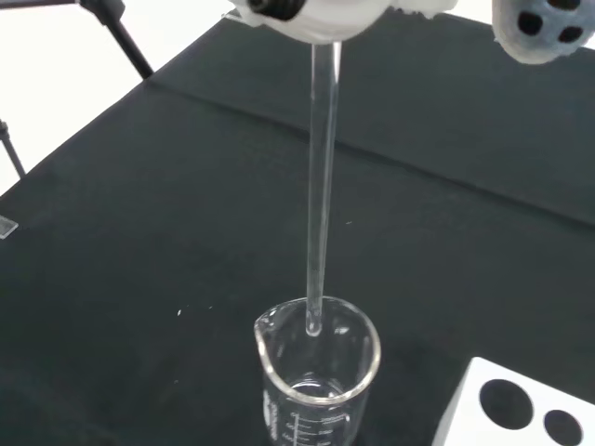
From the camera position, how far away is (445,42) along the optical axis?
74.7cm

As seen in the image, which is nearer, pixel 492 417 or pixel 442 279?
pixel 492 417

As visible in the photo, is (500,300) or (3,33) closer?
(500,300)

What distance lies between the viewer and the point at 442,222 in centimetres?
52.6

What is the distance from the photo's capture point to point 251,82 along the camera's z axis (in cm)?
67.6

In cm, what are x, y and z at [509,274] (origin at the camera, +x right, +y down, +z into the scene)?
(17.8, 4.3, 48.6)

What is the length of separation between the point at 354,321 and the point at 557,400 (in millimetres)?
118

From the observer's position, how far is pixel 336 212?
0.53m

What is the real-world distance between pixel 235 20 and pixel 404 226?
1.374 ft

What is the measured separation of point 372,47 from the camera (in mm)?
734

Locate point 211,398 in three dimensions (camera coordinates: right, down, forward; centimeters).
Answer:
(-6.3, 12.4, 40.4)

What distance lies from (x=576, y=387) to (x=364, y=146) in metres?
0.30

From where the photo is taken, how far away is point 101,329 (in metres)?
0.44

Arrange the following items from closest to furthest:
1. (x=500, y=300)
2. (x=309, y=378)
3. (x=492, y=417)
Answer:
1. (x=492, y=417)
2. (x=309, y=378)
3. (x=500, y=300)

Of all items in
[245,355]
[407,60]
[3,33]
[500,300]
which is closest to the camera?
[245,355]

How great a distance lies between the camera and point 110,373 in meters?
0.42

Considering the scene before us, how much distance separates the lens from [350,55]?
2.370 ft

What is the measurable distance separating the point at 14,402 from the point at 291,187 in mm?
293

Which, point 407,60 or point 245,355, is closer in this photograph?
point 245,355

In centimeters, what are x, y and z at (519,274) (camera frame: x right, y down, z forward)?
(18.6, 4.3, 48.6)

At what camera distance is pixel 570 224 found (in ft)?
1.73

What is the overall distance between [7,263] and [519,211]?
18.02 inches

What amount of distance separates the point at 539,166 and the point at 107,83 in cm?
62.5
